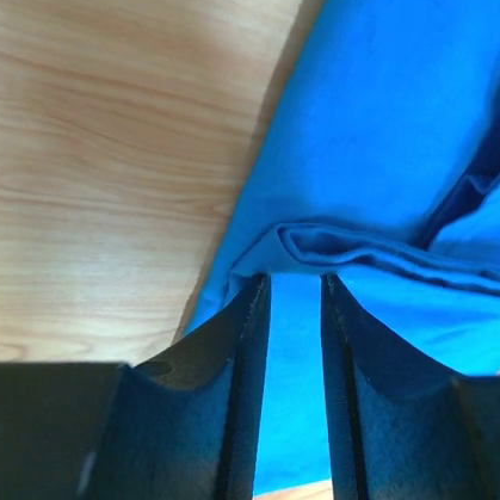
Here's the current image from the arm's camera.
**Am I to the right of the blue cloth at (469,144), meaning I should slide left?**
No

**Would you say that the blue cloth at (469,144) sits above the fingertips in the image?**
Yes

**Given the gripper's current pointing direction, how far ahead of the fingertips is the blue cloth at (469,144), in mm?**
Approximately 32 millimetres

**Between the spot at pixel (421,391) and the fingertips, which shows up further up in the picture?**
The fingertips

